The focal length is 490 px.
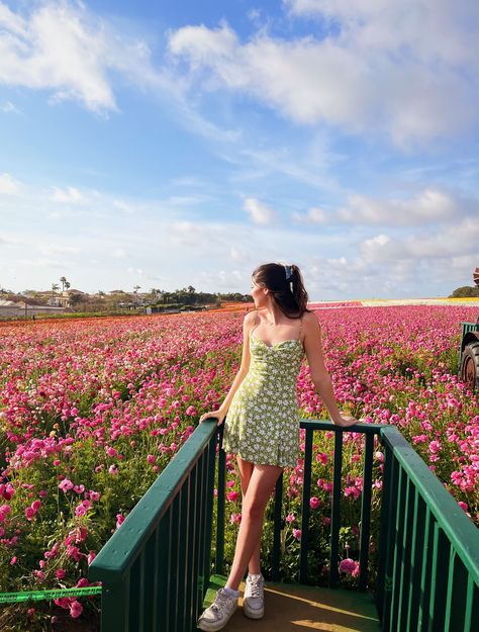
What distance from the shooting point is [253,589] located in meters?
2.67

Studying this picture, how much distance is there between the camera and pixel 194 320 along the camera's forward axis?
69.3 ft

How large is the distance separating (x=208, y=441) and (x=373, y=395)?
429 centimetres

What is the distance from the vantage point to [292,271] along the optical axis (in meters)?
2.63

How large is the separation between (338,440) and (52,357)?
29.2 feet

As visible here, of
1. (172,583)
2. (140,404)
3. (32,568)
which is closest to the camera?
(172,583)

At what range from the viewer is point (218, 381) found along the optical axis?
285 inches

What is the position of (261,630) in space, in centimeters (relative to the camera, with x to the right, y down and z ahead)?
(11, 164, 256)

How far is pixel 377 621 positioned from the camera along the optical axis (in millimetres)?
2670

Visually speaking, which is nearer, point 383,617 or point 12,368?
point 383,617

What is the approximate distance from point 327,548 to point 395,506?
1.25m

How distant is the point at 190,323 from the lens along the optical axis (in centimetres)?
1842

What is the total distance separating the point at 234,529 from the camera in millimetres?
3523

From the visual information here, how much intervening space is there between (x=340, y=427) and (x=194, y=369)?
5727mm

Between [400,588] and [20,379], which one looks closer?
[400,588]

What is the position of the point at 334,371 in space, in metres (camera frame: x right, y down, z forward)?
(1.49, 0.87, 7.64)

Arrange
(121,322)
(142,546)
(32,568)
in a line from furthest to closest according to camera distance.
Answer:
(121,322), (32,568), (142,546)

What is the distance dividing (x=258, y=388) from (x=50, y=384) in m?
5.16

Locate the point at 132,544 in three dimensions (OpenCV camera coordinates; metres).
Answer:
(-0.29, 0.62, 1.33)

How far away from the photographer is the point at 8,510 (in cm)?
303

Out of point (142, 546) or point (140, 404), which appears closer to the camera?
point (142, 546)

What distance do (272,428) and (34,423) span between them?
4008mm

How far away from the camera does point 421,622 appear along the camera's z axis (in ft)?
6.28
